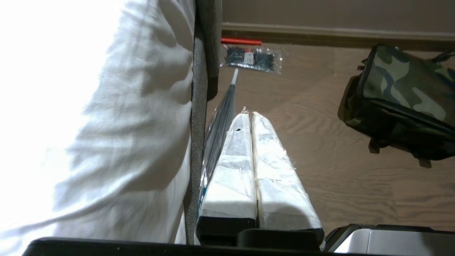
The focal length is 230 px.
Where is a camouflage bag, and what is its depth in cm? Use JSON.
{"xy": [400, 101], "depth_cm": 60.8}
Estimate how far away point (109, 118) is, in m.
0.164
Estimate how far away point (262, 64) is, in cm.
82.9
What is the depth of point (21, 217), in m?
0.120
